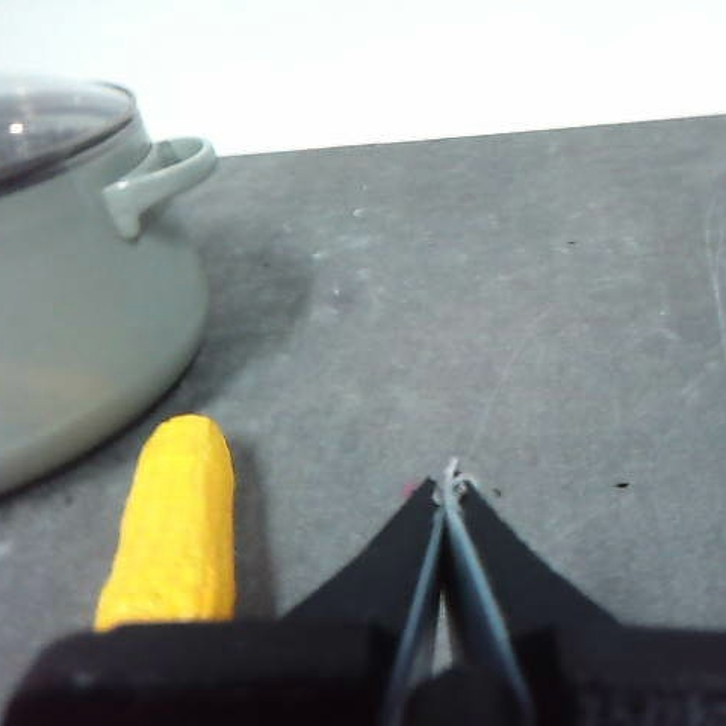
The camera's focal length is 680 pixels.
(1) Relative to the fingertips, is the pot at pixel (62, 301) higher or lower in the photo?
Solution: In the photo, the pot at pixel (62, 301) appears higher than the fingertips.
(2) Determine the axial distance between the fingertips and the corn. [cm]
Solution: Close to 9.3 centimetres.
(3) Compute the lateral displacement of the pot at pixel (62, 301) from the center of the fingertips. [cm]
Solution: For the pot: 16.3 centimetres left.
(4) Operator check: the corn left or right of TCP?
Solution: Easy: left.
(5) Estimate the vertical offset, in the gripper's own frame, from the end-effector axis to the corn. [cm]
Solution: A correction of 7.0 centimetres down.
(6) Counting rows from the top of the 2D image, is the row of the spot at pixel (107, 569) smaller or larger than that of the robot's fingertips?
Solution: The row number is larger for the spot at pixel (107, 569).
